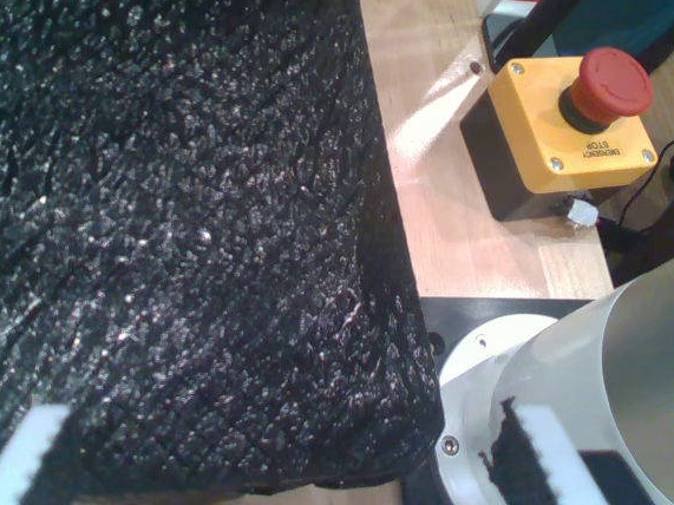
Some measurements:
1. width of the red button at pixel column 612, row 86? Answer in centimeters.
Roughly 3.7cm
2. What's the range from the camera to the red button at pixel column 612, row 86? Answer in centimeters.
Roughly 34.2cm
